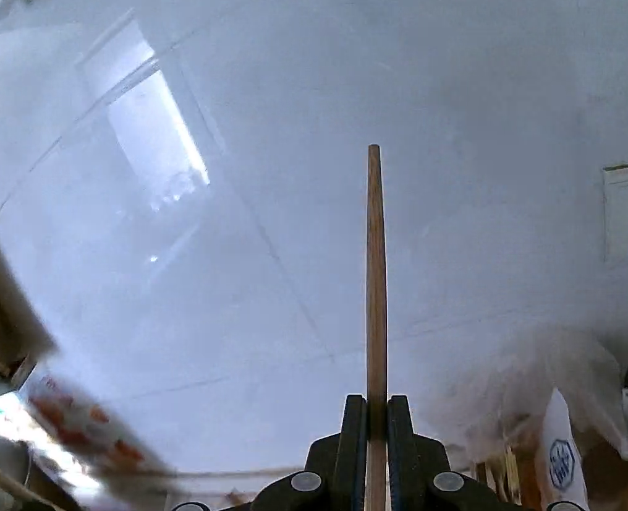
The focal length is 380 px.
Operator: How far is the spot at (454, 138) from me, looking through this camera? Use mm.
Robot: 235
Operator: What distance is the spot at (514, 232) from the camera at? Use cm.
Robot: 25.7
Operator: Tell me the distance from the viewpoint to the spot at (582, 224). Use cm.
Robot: 24.1
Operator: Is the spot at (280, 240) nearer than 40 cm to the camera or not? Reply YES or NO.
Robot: YES
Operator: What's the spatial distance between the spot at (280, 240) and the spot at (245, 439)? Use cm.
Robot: 29.1
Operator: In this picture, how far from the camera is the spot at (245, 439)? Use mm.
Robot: 444
